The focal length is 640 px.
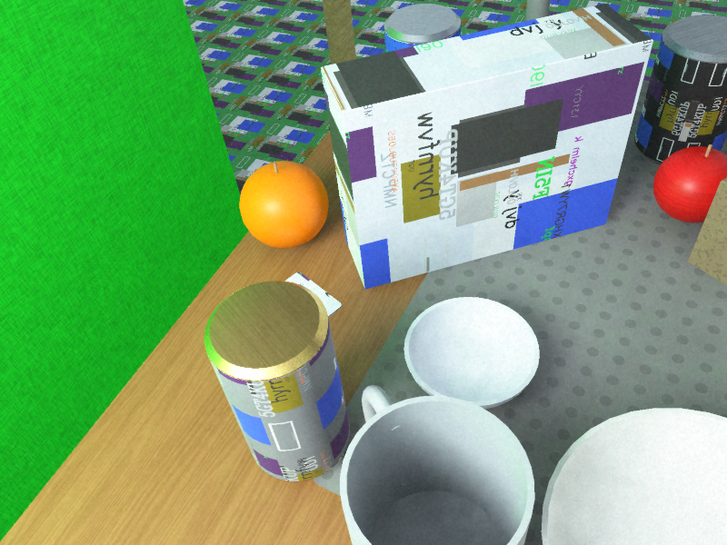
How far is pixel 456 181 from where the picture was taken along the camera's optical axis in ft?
1.49

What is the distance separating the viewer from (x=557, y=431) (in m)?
0.41

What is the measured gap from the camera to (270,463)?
38.7cm

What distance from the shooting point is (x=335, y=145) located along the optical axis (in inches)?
17.96

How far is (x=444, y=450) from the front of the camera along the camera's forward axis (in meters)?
0.35

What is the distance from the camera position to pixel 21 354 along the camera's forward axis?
0.72 metres

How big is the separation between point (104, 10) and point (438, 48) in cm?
45.7

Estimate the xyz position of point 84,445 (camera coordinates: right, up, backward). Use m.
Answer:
(-0.189, -0.117, -0.435)

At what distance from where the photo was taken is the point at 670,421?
14.63 inches

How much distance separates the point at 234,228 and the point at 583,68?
741 millimetres

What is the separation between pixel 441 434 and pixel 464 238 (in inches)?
7.84

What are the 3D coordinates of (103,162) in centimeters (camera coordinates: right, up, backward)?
(-30.9, 13.1, -76.3)

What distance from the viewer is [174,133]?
865 mm

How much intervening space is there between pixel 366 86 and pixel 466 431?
8.63 inches

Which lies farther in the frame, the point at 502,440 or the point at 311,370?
the point at 311,370

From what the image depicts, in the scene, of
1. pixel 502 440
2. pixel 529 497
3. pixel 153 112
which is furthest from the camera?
pixel 153 112

